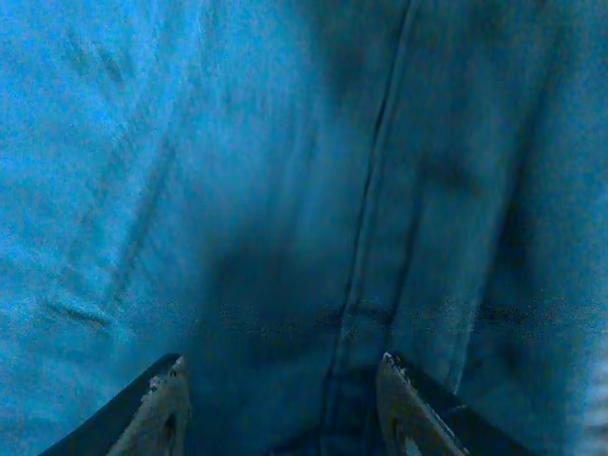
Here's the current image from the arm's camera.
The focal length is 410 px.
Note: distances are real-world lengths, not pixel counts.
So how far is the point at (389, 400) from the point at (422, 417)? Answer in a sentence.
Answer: They're about 2.0 cm apart.
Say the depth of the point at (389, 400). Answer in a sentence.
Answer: The camera is 8.9 cm from the point at (389, 400).
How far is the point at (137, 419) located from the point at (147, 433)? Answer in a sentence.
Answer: I get 0.7 cm.
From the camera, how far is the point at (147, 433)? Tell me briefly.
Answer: Roughly 6.8 cm.
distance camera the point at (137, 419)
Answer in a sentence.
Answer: I'd say 6.4 cm.
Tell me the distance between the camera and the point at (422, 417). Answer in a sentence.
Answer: The depth is 6.9 cm.
